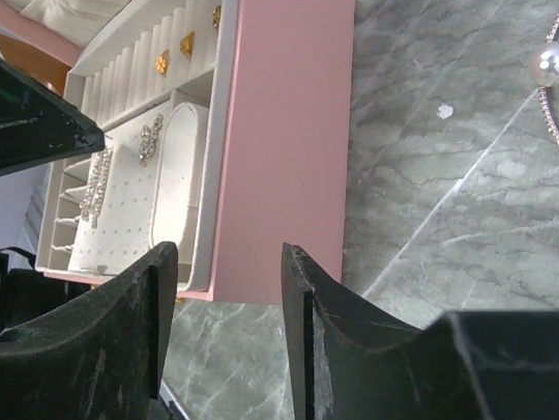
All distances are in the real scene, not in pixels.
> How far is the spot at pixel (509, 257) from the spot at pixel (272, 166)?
0.099 meters.
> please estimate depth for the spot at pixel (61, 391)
0.056 meters.
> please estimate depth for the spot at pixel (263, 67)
0.196 meters.
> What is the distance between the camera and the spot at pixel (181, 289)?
0.172 meters.
